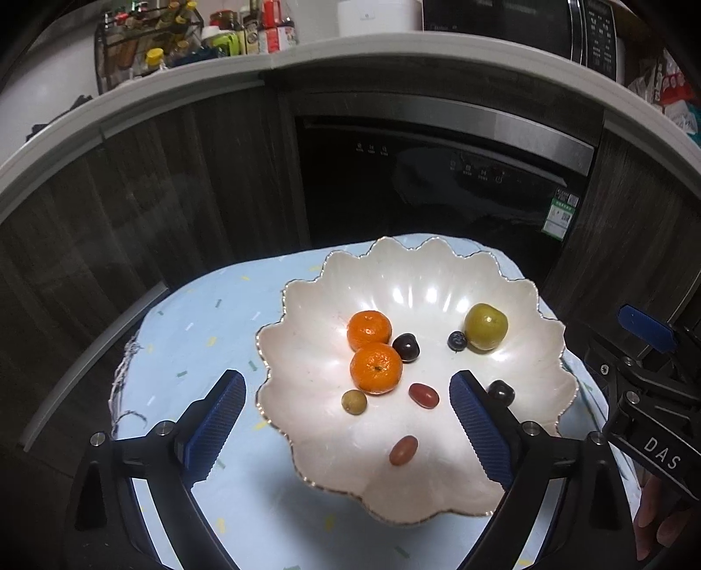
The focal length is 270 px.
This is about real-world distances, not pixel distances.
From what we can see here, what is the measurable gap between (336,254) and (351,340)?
3.74 inches

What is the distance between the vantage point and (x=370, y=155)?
472 millimetres

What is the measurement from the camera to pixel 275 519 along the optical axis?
165 mm

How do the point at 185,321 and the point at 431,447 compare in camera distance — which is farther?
the point at 185,321

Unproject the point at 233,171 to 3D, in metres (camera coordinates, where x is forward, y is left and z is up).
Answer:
(0.493, 0.239, 0.273)

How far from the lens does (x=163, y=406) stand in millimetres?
232

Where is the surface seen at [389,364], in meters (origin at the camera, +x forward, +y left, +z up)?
(0.225, -0.038, -0.055)

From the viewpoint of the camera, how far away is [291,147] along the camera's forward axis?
0.56 m

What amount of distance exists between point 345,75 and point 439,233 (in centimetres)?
36.5

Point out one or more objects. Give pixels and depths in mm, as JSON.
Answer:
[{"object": "pale blue cloth", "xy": [197, 333], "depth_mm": 304}, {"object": "green fruit", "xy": [486, 327], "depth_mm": 239}, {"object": "blueberry", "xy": [457, 341], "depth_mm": 261}, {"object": "scalloped bowl", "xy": [442, 268], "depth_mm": 299}]

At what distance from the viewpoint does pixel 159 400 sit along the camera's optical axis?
0.777 ft

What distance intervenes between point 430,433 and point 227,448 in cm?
18.8

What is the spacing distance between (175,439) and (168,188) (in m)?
0.49

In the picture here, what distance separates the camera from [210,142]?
412 mm

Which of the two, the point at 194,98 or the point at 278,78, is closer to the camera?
the point at 194,98

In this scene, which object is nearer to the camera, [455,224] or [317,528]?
[317,528]

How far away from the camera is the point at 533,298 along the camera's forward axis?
23.5 centimetres

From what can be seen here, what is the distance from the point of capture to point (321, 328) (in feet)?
0.91
